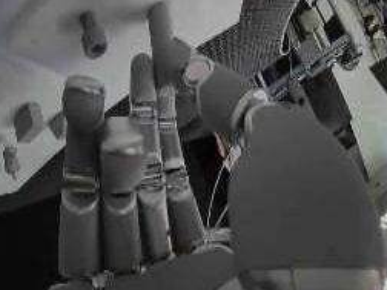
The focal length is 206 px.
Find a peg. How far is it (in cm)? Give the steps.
Location: (91, 33)
Opposite edges: (90, 10), (96, 59)
Size in pixels = sqrt((96 - 90)**2 + (59 - 10)**2) = 49 px
Real size ~ 2.3 cm
Depth = focal length * real size / size in pixels = 206 * 2.3 / 49 = 9.7 cm
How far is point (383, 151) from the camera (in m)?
2.774
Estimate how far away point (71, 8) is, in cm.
8.8
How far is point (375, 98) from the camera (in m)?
2.621
